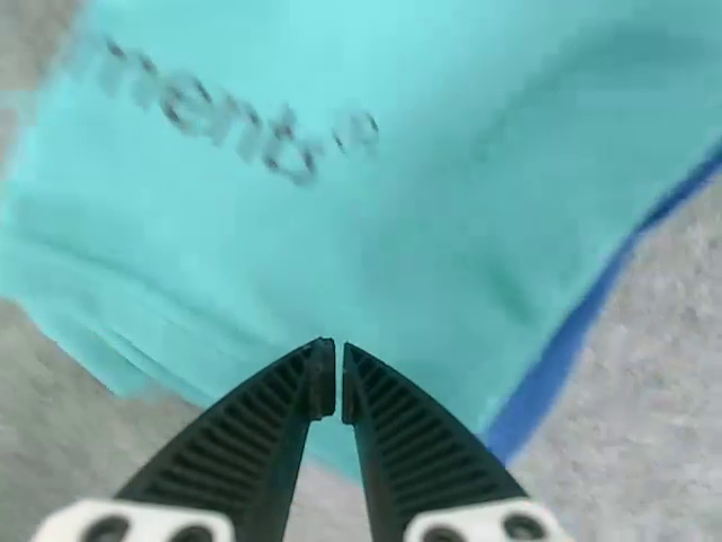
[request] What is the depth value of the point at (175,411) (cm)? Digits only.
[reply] 20.8
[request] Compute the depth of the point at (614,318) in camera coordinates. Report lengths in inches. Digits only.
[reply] 8.1
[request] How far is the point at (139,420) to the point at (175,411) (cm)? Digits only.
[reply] 1.5
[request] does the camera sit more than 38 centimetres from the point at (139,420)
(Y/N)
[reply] N
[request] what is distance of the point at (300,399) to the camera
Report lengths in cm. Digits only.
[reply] 11.0
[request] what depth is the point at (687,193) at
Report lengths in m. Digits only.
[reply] 0.188
